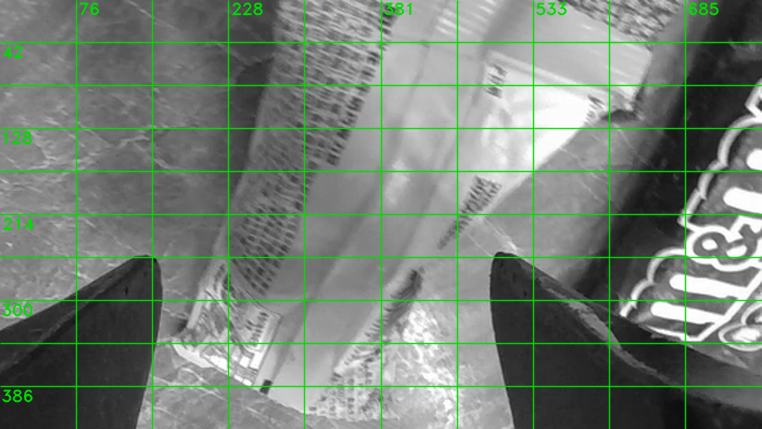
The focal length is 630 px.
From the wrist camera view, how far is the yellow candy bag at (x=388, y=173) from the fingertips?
Measured from the fingertips, the yellow candy bag at (x=388, y=173) is 1.9 in away.
